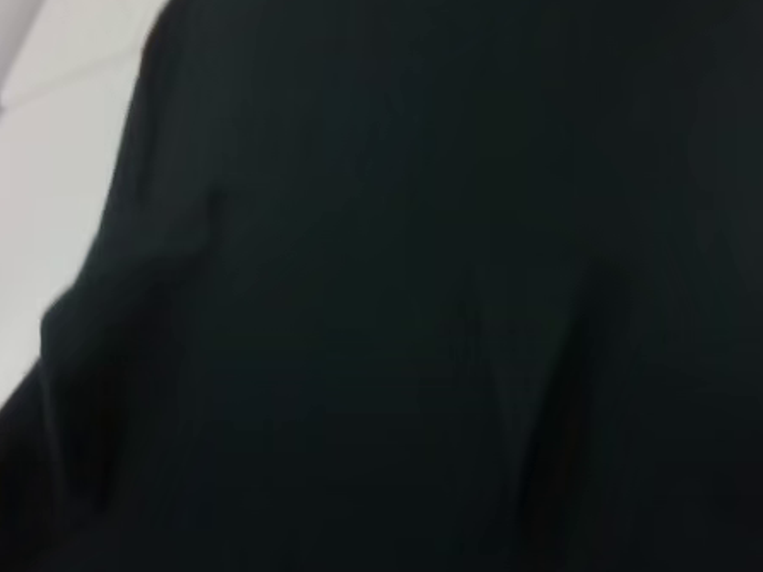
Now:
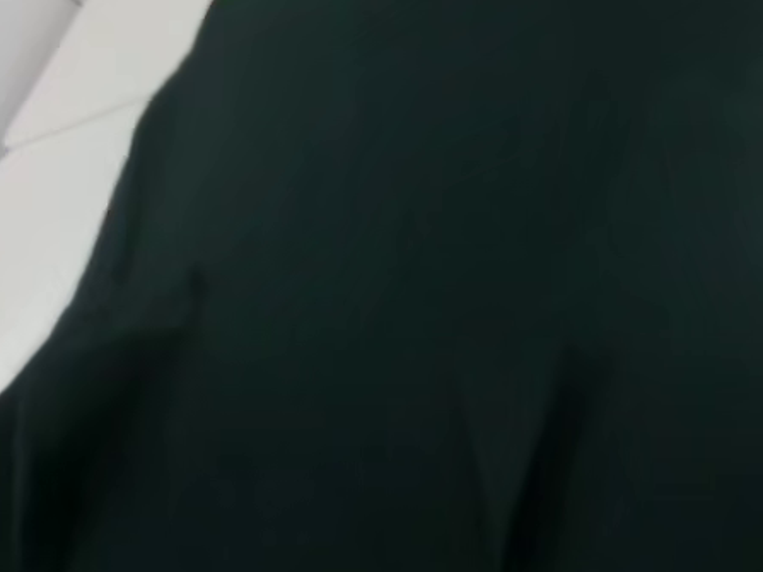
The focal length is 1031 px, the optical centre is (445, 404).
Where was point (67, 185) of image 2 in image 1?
[65, 146]
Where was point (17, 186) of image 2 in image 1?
[14, 148]
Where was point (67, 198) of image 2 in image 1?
[66, 162]
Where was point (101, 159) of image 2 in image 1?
[99, 117]
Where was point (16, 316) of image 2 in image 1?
[25, 294]
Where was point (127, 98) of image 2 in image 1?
[120, 47]
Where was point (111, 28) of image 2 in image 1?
out of view
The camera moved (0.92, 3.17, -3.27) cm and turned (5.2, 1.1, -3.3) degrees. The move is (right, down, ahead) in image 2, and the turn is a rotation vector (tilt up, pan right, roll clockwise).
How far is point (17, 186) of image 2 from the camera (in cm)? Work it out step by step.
In image 1: (14, 148)
Lens distortion: small
Without the rotation = (14, 148) rotated by (-5.2, -1.1, 3.3) degrees = (12, 219)
Disparity in y = 219 - 186 = 33 px
Pixels from centre = 219 - 404 = -185 px
Depth = (focal length * move down - pixels from centre * move ahead) / disparity = (1031 * 3.17 - (-185) * (-3.27)) / 33 = (3268.27 - 604.95) / 33 = 2663.32 / 33 = 80.7 cm
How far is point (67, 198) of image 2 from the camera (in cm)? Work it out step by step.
In image 1: (66, 162)
Lens distortion: small
Without the rotation = (66, 162) rotated by (-5.2, -1.1, 3.3) degrees = (62, 236)
Disparity in y = 236 - 198 = 38 px
Pixels from centre = 236 - 404 = -168 px
Depth = (focal length * move down - pixels from centre * move ahead) / disparity = (1031 * 3.17 - (-168) * (-3.27)) / 38 = (3268.27 - 549.36) / 38 = 2718.91 / 38 = 71.6 cm
